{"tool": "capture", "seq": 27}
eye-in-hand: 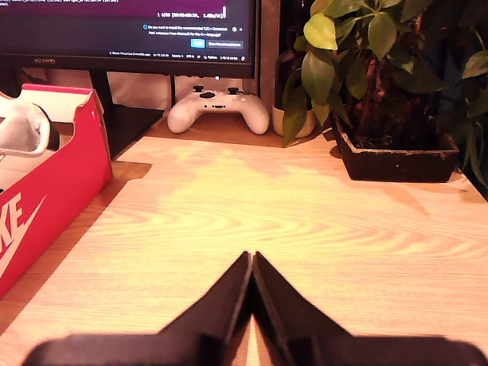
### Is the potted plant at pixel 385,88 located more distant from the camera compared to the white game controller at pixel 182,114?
No

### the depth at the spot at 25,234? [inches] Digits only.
12.4

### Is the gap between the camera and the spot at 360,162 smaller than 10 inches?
No

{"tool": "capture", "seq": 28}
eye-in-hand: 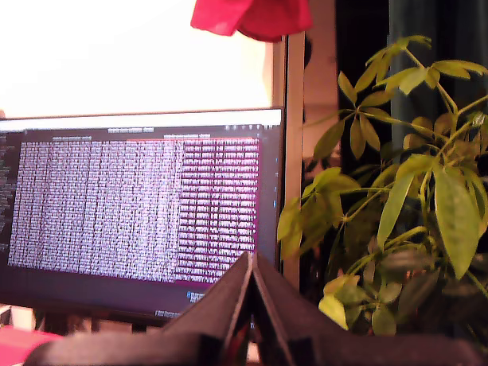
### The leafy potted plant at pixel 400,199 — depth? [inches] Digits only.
11.3

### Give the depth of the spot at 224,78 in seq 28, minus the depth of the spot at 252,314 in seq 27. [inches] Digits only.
22.4

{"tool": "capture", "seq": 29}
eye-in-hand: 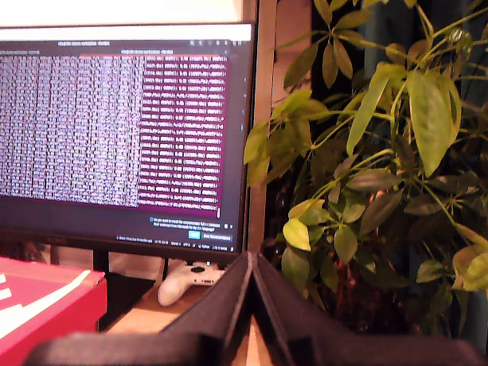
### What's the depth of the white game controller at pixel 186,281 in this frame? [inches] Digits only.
24.5

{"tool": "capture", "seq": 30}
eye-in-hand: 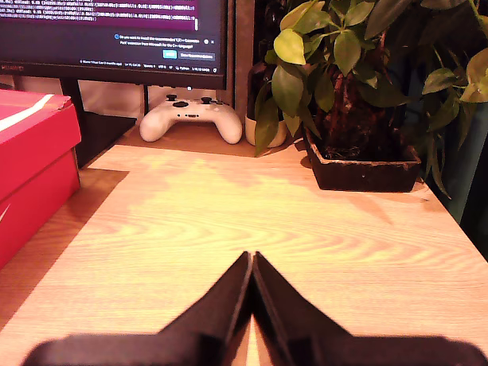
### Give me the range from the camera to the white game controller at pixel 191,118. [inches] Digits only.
23.0

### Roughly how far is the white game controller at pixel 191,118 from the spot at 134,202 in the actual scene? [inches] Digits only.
8.2

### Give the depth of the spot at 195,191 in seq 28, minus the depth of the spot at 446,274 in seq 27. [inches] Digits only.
9.1

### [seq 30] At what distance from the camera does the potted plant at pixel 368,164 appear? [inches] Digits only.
17.1

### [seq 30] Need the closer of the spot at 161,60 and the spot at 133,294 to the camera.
spot at 133,294

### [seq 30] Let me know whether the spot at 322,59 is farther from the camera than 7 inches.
Yes

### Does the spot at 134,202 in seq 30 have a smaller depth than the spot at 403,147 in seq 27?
Yes

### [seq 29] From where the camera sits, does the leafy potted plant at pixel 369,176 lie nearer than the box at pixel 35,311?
No

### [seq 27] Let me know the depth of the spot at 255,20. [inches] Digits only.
16.1

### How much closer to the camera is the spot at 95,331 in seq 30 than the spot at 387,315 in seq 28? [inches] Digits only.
5.8

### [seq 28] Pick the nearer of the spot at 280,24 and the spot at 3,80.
spot at 280,24

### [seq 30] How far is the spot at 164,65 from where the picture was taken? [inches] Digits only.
17.3

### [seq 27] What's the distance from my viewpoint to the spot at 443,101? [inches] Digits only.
19.4

